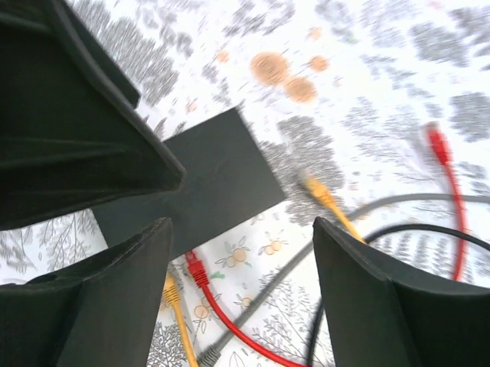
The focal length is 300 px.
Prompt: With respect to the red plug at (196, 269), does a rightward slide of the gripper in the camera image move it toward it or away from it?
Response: Away from it

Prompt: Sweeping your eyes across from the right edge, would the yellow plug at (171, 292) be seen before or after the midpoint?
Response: After

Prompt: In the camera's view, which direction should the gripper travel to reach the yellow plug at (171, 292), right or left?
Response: Left

